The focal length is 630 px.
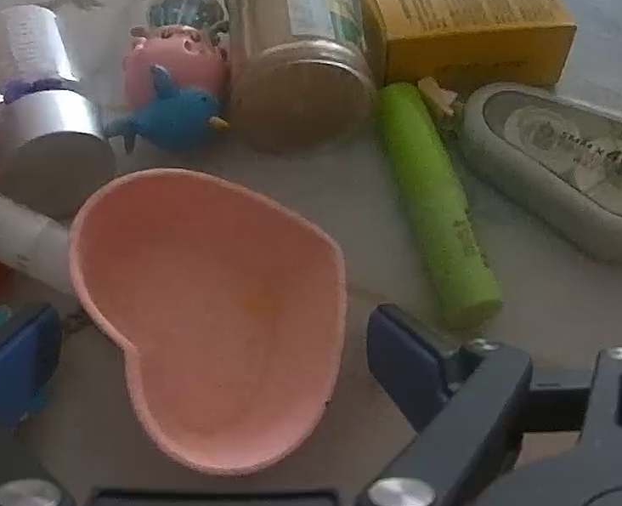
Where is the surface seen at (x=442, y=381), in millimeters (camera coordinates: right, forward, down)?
(22, 103, 21)

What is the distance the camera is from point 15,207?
16.0 centimetres

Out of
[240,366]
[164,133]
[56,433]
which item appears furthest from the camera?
[164,133]

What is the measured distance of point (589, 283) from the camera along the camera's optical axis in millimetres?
179

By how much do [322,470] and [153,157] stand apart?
112 millimetres

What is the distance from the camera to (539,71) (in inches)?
8.20

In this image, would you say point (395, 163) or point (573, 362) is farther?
point (395, 163)

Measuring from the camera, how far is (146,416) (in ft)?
0.386

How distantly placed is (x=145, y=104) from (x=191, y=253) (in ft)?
0.227

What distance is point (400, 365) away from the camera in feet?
0.392

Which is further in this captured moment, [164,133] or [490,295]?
[164,133]

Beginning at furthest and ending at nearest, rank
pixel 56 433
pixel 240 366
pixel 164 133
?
1. pixel 164 133
2. pixel 56 433
3. pixel 240 366

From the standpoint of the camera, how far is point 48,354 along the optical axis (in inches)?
4.70

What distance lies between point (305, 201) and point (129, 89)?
0.213 feet

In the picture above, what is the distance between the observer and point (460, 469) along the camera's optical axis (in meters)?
0.068

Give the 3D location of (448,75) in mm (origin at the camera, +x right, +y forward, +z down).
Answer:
(47, 203, -58)

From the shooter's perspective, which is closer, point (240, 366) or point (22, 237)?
point (240, 366)

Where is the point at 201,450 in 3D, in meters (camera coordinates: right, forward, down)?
(-0.021, 0.123, 0.040)

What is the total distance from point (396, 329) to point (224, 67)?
0.362ft

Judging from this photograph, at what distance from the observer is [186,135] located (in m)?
0.183

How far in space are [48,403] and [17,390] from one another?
6.1 cm

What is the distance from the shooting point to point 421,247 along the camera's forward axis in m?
0.179
